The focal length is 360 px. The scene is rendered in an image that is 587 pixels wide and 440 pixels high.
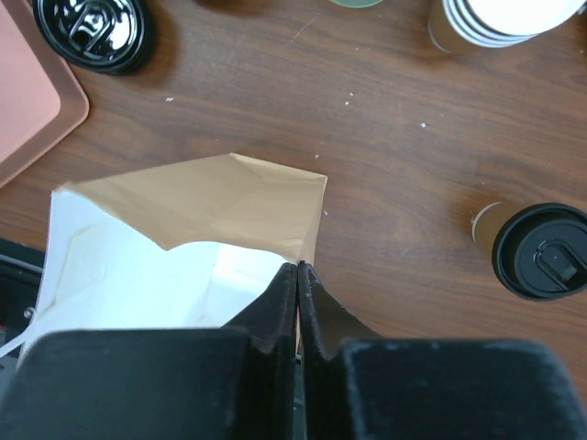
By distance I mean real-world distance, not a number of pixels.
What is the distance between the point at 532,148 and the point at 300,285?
0.375m

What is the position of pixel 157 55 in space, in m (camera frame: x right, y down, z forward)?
(-0.154, -0.183, 0.384)

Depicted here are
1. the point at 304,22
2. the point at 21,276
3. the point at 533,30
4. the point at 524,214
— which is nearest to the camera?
the point at 533,30

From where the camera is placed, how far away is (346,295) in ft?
1.432

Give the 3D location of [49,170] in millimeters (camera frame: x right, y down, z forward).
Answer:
(-299, -66, 425)

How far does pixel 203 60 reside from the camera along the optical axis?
1.254 ft

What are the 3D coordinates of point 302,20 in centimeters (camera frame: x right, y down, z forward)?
(0.1, -21.0, 36.6)

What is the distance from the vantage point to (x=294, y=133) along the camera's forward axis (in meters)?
0.394

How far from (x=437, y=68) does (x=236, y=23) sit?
8.37 inches

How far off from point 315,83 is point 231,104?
9.4 cm

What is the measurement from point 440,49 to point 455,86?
0.132 ft

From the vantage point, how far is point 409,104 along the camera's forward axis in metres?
0.378

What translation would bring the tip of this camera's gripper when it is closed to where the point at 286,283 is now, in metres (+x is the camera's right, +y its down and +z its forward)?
(-0.003, 0.001, -0.034)

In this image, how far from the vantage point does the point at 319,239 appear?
422 mm

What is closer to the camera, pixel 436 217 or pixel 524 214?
pixel 524 214

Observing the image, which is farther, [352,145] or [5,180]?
[5,180]

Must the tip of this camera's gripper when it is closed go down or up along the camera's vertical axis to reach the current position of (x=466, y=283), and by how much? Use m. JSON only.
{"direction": "down", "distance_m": 0.050}

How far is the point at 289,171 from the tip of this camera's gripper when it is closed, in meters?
0.265

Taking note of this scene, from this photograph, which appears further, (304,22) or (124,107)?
(124,107)

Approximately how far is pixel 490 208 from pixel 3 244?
58.8 cm

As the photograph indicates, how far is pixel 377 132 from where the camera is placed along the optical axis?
15.26 inches

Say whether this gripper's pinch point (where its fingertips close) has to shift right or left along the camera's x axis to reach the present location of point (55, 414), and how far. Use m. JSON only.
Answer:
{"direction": "left", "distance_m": 0.019}

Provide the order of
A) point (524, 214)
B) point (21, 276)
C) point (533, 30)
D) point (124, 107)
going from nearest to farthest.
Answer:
point (533, 30), point (524, 214), point (124, 107), point (21, 276)

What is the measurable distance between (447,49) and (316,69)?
129 mm

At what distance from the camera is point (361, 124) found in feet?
1.268

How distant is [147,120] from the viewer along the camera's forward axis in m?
0.402

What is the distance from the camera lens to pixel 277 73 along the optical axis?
1.247 feet
